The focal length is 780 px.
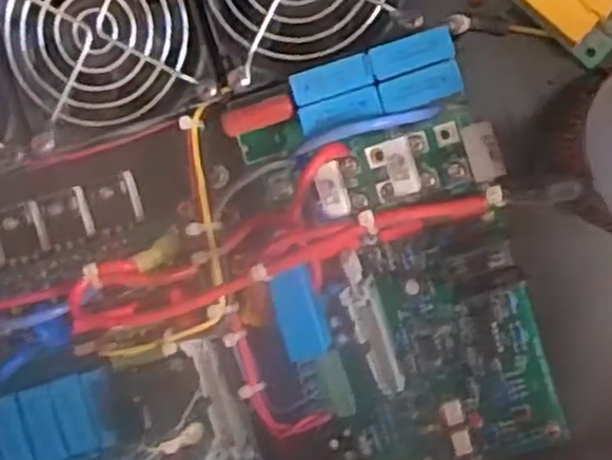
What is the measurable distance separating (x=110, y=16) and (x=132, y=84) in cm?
2.8

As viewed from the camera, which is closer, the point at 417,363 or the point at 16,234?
the point at 417,363

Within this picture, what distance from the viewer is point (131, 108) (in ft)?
1.070

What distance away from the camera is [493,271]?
1.009 ft

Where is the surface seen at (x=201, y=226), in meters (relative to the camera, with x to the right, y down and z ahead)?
(-0.040, -0.002, 0.307)

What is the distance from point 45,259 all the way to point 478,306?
7.54 inches

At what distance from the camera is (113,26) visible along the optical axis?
316 millimetres

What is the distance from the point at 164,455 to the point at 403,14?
0.205 metres

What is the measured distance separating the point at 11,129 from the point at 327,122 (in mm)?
137

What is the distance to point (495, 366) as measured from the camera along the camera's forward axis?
1.034 ft

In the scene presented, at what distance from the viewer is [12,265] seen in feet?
1.177

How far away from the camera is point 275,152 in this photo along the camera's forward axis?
325 millimetres

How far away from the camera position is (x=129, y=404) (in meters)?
0.324

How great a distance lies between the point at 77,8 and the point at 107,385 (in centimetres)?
15.2

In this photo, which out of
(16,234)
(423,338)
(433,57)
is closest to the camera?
(433,57)

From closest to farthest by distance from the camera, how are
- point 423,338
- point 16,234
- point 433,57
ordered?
1. point 433,57
2. point 423,338
3. point 16,234

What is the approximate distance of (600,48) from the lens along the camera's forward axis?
0.305 meters

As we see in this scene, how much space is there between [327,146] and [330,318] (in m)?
0.069

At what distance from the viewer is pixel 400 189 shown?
301 millimetres

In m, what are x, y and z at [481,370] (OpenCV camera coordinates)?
(0.072, 0.057, 0.316)

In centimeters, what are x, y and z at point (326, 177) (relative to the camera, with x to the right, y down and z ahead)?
(0.8, -2.1, 30.5)
